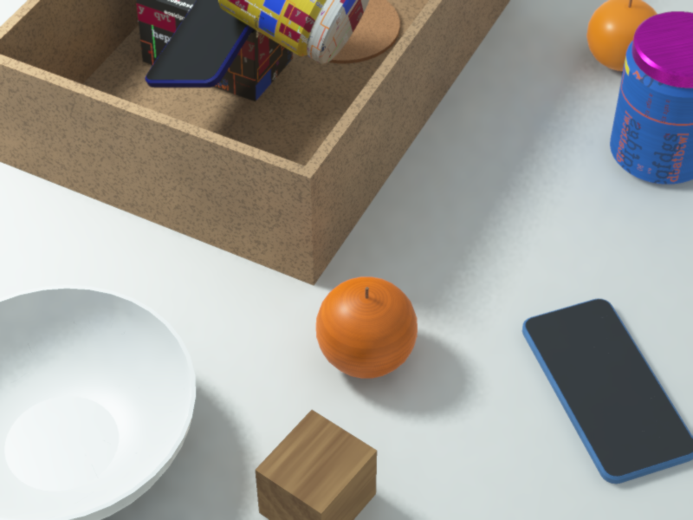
Say the depth of the block near [317, 474].
1. 95.1 centimeters
2. 52.4 centimeters
3. 28.8 centimeters
Answer: 1
which one is more distant the spot at [136, 41] or the spot at [105, 469]
1. the spot at [136, 41]
2. the spot at [105, 469]
Answer: 1
Estimate depth: the phone near [608, 391].
1. 163.8 centimeters
2. 105.1 centimeters
Answer: 2
From where this photo was taken, how far away is the spot at [445, 175]?
1. 120.8 centimeters
2. 224.2 centimeters
Answer: 1
How far apart are the block near [317, 474] and the phone near [608, 391] in real space, point to point?
1. 23.7 centimeters
2. 35.8 centimeters
Answer: 1
I'm wondering how far the spot at [105, 469] is from the spot at [70, 426].
1. 0.6 centimeters
2. 1.2 centimeters
3. 2.4 centimeters
4. 4.6 centimeters
Answer: 4
